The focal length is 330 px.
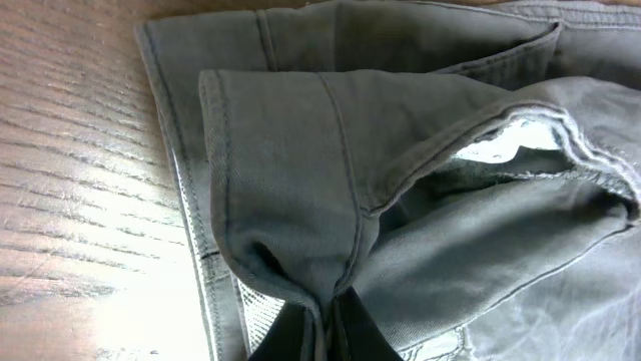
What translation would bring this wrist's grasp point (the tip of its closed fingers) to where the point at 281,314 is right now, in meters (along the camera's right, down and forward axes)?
(-0.008, -0.005, -0.025)

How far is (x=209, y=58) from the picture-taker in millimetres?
110

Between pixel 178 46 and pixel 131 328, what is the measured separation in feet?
0.38

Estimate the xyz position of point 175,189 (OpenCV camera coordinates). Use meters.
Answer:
(-0.057, 0.003, 0.125)

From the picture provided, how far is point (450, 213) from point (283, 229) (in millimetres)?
93

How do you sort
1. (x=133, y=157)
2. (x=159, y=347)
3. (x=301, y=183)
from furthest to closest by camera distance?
1. (x=159, y=347)
2. (x=133, y=157)
3. (x=301, y=183)

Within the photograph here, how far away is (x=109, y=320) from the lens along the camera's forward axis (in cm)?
13.1

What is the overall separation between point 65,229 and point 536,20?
0.737ft

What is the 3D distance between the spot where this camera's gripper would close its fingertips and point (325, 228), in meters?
0.02

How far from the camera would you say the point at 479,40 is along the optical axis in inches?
5.75

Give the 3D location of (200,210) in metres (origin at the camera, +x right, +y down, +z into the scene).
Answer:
(-0.048, 0.011, 0.128)

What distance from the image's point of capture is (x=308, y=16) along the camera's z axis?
12.1cm

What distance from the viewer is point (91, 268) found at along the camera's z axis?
12.3 centimetres

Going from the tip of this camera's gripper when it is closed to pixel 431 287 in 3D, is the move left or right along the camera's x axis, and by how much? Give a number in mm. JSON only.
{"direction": "right", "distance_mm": 54}

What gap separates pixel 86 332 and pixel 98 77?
0.10m

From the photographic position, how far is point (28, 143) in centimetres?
10.5

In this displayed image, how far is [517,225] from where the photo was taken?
0.17 metres

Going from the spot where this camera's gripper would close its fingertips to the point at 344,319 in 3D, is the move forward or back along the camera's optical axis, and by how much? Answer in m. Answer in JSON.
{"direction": "back", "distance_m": 0.027}

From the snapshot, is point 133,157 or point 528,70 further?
point 528,70

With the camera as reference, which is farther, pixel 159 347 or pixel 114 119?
pixel 159 347

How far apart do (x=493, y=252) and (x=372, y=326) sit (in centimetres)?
13.0

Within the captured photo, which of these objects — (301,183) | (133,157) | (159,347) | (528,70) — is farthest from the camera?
(528,70)

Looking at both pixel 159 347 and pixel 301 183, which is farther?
pixel 159 347

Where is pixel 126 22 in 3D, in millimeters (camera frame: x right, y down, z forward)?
(-64, -52, 105)

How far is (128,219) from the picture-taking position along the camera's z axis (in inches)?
4.82

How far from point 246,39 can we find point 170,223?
0.08m

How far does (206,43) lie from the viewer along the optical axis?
0.356 ft
